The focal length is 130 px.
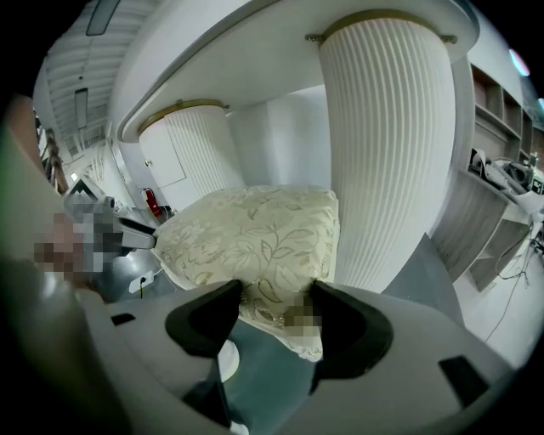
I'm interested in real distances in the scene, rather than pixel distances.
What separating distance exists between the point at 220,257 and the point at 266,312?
0.069 meters

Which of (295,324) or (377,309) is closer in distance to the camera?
(377,309)

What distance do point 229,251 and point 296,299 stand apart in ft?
0.256

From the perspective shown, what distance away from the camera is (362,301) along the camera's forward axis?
0.199ft

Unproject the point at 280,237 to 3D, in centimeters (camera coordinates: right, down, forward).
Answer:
(0.8, 2.1, 12.5)

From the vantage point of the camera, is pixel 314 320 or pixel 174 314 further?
pixel 314 320

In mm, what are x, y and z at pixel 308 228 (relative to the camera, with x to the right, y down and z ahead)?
(36, 12, 127)

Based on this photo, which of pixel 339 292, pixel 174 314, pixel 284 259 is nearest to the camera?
pixel 174 314

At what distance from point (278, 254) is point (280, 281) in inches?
0.95

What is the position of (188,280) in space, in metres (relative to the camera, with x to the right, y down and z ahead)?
(-0.093, 0.071, 0.117)

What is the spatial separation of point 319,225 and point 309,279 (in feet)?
0.179

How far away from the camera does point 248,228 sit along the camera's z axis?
0.449 feet

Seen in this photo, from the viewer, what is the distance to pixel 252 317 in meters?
0.102

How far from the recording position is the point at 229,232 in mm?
138

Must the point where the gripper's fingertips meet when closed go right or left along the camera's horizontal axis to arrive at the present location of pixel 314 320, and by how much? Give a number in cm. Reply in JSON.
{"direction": "right", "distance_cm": 4.4}

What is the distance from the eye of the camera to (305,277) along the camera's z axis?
4.04 inches

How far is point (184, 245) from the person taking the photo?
13.7 cm

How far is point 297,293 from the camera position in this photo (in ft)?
0.326

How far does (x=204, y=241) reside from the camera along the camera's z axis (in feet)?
0.448

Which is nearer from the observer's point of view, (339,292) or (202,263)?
(339,292)

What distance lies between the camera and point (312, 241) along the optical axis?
11.9 cm

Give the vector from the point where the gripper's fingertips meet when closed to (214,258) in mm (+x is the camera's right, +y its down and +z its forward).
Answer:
(-54, -9, 17)

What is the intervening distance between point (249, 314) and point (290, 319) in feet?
0.126

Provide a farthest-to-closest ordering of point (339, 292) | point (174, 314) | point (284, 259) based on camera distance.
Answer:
1. point (284, 259)
2. point (339, 292)
3. point (174, 314)

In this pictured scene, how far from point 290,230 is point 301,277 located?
0.046 meters

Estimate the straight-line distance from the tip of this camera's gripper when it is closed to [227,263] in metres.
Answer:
0.040
